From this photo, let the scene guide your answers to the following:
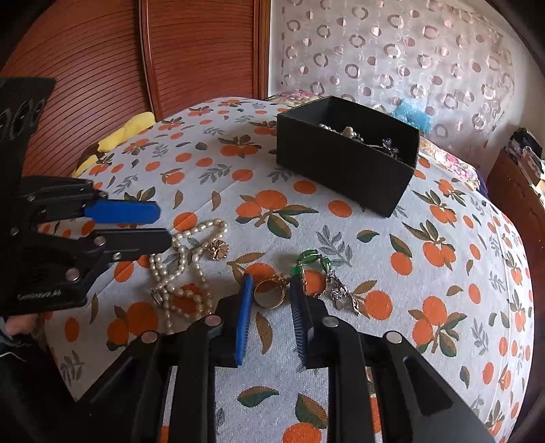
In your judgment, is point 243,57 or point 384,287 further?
point 243,57

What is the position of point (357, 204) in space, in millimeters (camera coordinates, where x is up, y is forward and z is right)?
(24, 180, 78)

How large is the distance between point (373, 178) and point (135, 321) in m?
0.21

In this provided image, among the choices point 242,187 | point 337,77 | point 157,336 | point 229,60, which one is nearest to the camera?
point 157,336

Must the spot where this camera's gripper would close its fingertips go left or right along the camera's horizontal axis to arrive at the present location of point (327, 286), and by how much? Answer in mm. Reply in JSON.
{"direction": "right", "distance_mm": 35}

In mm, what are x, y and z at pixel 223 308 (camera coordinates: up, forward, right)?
(-35, 88, -21)

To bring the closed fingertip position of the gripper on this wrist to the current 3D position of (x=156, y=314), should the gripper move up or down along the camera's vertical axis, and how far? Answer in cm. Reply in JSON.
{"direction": "down", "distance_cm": 1.8}

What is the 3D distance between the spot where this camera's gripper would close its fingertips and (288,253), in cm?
2.9

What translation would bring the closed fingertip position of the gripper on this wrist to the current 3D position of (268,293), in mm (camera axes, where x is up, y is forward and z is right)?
(-3, -1, -3)

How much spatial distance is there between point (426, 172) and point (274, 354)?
29.4 centimetres

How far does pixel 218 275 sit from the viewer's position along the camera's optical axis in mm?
135

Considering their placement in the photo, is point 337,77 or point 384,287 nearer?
point 384,287

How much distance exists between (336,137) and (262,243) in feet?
0.34

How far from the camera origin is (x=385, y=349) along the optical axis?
61mm

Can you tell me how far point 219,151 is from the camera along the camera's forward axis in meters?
0.23

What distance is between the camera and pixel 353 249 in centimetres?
14.9

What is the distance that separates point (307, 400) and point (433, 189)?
264 millimetres

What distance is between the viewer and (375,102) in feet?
4.93

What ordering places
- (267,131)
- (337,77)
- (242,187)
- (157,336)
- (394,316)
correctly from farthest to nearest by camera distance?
(337,77) → (267,131) → (242,187) → (394,316) → (157,336)

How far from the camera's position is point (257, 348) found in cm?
10.6

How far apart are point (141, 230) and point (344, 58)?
2120 millimetres

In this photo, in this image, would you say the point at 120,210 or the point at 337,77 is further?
the point at 337,77

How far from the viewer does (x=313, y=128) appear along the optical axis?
0.519 feet

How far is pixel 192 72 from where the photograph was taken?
2.330ft

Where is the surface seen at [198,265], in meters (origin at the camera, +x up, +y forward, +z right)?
(-0.024, 0.137, -0.050)

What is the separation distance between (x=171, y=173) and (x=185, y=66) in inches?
33.17

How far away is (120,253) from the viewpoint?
9.2 centimetres
